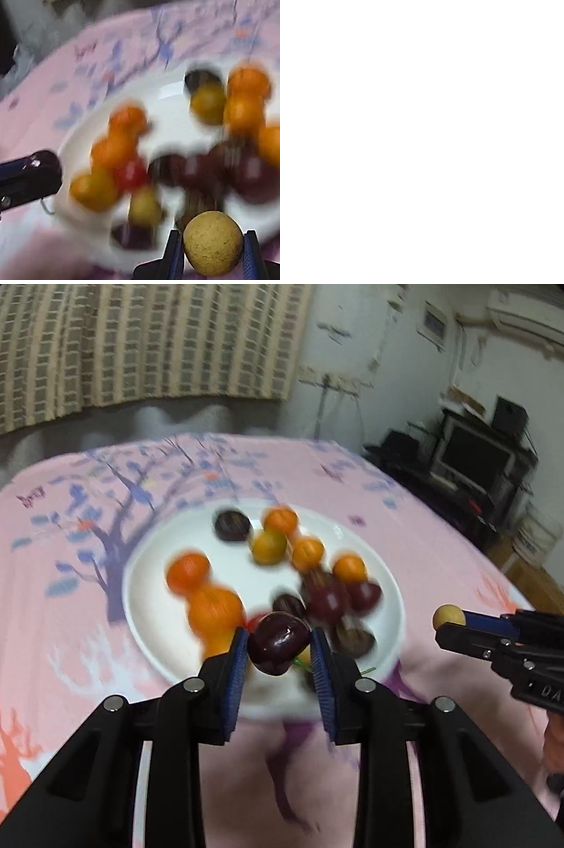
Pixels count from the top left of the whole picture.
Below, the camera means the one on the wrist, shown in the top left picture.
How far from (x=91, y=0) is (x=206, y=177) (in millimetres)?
1302

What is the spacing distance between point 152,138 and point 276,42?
249 mm

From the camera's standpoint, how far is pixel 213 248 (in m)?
0.11

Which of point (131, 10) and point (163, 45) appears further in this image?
point (131, 10)

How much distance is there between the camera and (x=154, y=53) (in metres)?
0.50

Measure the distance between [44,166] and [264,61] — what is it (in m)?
0.31

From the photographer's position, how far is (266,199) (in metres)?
0.18

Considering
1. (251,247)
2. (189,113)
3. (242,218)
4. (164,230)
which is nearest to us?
(251,247)

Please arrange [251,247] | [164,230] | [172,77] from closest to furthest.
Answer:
[251,247] < [164,230] < [172,77]

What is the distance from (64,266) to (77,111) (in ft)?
0.84

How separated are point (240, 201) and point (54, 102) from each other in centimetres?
38.1

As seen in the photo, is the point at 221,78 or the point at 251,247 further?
the point at 221,78

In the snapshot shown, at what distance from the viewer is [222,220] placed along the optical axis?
0.11 metres

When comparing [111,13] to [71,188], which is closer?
[71,188]

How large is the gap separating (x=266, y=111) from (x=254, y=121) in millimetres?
51

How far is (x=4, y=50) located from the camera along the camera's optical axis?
1572 millimetres

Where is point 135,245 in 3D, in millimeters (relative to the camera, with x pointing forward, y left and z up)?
(191, 5, -68)

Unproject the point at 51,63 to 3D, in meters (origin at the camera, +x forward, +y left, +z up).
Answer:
(0.673, 0.213, 0.176)

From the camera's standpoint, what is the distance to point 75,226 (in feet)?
0.77

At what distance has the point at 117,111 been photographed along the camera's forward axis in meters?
0.31

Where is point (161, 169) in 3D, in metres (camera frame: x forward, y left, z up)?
(0.236, -0.016, -0.023)

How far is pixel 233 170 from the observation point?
196 millimetres

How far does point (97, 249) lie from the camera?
0.658 ft
